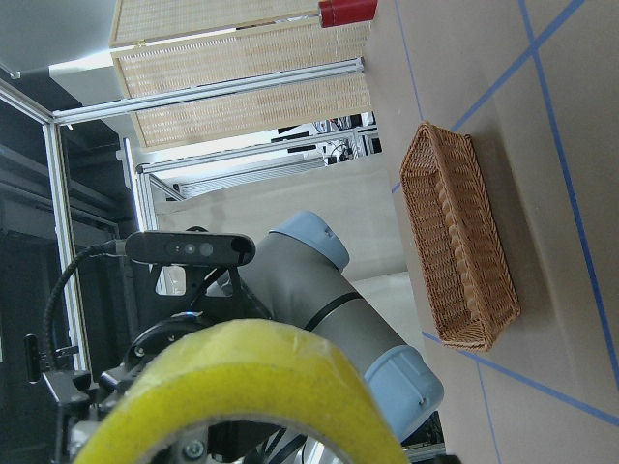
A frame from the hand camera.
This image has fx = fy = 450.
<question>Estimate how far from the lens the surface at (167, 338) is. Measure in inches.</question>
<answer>From where the picture was taken, the surface at (167, 338) is about 11.2 inches away.</answer>
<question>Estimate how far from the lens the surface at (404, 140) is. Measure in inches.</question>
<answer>From where the picture was taken, the surface at (404, 140) is about 40.4 inches away.</answer>
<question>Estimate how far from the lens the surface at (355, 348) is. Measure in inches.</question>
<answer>From where the picture was taken, the surface at (355, 348) is about 13.7 inches away.</answer>
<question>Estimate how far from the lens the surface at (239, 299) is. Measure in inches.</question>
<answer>From where the picture was taken, the surface at (239, 299) is about 12.6 inches away.</answer>
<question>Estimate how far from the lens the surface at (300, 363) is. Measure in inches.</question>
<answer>From where the picture was taken, the surface at (300, 363) is about 4.8 inches away.</answer>
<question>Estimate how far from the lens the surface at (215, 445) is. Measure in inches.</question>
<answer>From where the picture was taken, the surface at (215, 445) is about 8.8 inches away.</answer>
